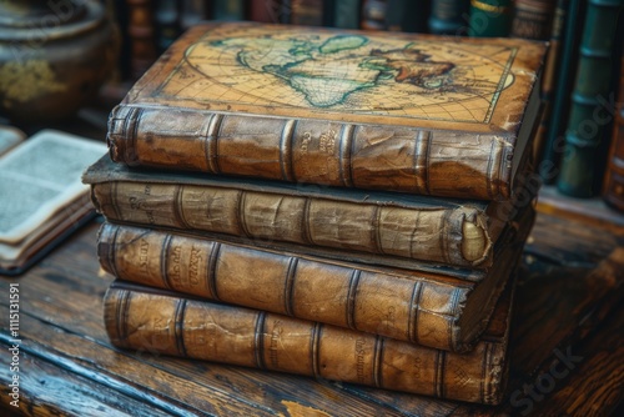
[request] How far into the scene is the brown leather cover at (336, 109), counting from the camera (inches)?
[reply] 29.7
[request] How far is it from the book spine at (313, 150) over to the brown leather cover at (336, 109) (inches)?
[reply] 1.5
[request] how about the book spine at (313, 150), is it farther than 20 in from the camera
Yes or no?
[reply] yes
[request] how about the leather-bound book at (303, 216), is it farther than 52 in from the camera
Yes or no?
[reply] no
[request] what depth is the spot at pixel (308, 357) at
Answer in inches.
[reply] 30.4
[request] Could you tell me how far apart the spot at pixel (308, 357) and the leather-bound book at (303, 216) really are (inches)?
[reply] 3.6
